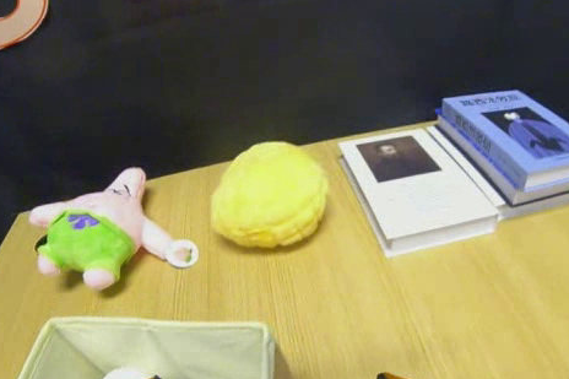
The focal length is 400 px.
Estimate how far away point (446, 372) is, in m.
0.339
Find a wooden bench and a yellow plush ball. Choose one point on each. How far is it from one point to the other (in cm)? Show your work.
Wooden bench: at (530, 315), depth ~ 36.6 cm
Yellow plush ball: at (270, 195), depth ~ 48.0 cm
Gap across the image ~ 32.5 cm
Depth gap = 48.0 - 36.6 = 11.4 cm
Straight-line distance = sqrt(gap across the image**2 + depth gap**2) = sqrt(32.5**2 + 11.4**2) = 34.4 cm
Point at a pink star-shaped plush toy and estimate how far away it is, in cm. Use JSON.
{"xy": [104, 228], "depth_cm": 49.6}
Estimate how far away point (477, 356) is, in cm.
34.5
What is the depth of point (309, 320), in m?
0.430
